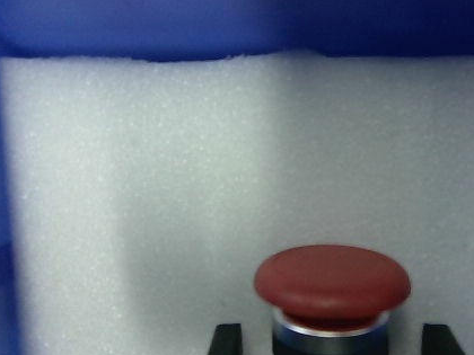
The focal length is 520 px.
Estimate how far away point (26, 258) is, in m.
0.171
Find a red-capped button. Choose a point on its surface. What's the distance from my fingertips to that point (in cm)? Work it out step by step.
Where the fingertips would meet: at (339, 350), depth ~ 16.0 cm
Red-capped button: at (331, 287), depth ~ 13.3 cm
Ahead = object depth - fingertip depth = 13.3 - 16.0 = -2.7 cm
Right of the fingertips ~ -0.4 cm
Down from the fingertips ~ -2.6 cm
Total distance = sqrt(ahead**2 + right**2 + down**2) = sqrt((-2.7)**2 + (-0.4)**2 + (-2.6)**2) = 3.8 cm
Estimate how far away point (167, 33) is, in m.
0.156
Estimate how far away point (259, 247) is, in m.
0.169
